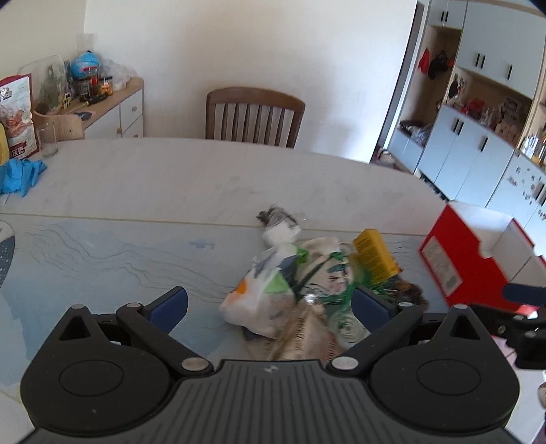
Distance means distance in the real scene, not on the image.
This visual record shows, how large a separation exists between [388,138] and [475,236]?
2.973 meters

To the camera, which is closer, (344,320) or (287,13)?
(344,320)

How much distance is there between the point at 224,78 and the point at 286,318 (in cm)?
114.0

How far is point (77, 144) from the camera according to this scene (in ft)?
1.689

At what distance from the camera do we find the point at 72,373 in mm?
44

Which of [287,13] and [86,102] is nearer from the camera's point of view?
[86,102]

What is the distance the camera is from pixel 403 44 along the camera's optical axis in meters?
0.971

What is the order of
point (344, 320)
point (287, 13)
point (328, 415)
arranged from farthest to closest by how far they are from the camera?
point (287, 13) > point (344, 320) > point (328, 415)

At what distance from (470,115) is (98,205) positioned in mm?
2806

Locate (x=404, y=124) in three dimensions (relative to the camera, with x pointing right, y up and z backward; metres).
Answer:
(1.555, 1.197, -2.478)

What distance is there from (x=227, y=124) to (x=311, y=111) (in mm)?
443

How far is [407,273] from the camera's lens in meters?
0.357

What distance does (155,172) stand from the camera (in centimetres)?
45.7

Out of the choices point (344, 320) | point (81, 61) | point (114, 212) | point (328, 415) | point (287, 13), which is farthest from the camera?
point (287, 13)

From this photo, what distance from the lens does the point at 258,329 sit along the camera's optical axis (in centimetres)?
23.9

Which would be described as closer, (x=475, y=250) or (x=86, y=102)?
(x=475, y=250)

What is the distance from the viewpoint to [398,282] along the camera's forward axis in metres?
0.334

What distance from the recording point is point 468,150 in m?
1.654

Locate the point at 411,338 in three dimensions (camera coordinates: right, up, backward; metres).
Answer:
(0.055, -0.043, -0.082)

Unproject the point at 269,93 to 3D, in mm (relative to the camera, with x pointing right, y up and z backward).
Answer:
(2, 616, -1048)

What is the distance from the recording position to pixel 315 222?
41.5 cm

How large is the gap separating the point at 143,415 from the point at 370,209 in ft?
1.637

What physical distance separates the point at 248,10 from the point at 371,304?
1227 mm
